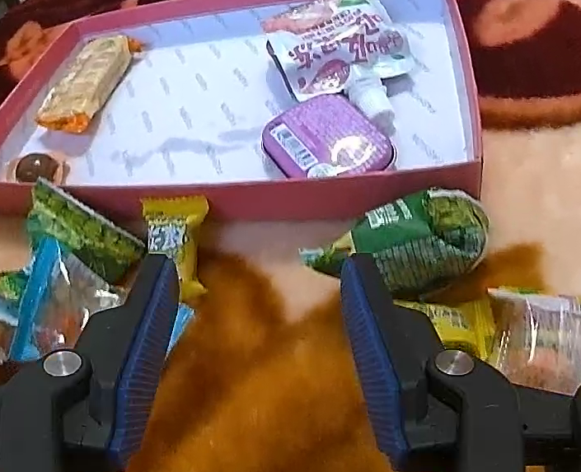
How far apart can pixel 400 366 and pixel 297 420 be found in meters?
0.099

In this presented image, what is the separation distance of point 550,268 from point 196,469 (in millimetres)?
150

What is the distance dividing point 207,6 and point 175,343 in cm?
23.9

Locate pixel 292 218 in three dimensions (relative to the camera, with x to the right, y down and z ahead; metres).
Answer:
(0.001, -0.008, 0.222)

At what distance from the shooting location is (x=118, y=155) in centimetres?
27.8

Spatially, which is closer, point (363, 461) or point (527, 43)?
point (363, 461)

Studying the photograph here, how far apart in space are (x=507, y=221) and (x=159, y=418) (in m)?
0.159

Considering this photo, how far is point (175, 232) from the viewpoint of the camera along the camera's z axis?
0.678 feet

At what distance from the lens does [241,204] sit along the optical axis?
0.707 feet

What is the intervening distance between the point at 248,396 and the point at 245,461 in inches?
1.00

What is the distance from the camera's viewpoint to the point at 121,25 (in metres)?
0.342

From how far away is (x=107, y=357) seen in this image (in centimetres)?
8.5

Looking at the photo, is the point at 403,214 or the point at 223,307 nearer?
the point at 403,214

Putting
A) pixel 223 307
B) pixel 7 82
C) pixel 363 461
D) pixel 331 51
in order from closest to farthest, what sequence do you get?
pixel 363 461
pixel 223 307
pixel 331 51
pixel 7 82

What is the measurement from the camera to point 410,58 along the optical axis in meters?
0.256

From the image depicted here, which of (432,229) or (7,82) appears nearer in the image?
(432,229)

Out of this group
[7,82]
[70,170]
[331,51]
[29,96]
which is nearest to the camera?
[331,51]

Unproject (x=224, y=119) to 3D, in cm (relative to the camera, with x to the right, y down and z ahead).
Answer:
(-3.7, -6.4, 27.6)

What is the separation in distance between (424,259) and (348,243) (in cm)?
2.6

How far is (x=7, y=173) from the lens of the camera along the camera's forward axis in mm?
277

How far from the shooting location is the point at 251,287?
8.27 inches

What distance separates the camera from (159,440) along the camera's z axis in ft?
0.573

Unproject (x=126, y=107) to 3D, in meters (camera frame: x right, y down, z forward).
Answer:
(-0.105, -0.080, 0.306)
